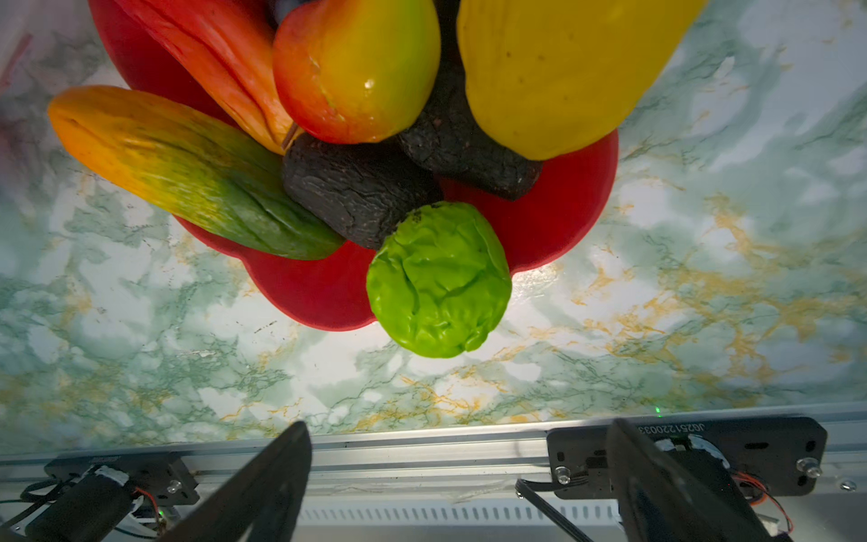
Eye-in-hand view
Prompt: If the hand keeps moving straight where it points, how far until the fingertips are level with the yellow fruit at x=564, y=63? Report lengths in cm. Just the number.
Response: 4.1

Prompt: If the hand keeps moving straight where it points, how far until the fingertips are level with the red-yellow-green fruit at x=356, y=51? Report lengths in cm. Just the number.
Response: 5.4

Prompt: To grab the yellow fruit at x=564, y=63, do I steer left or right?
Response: right

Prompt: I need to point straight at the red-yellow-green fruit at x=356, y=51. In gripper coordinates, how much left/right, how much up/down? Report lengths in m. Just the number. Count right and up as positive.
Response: [-0.031, 0.102]

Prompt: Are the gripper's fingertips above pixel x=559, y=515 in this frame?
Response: yes

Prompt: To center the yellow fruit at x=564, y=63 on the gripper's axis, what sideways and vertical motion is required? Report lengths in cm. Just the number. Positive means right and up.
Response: [3.2, 9.8]

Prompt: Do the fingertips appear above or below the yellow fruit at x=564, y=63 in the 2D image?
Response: below

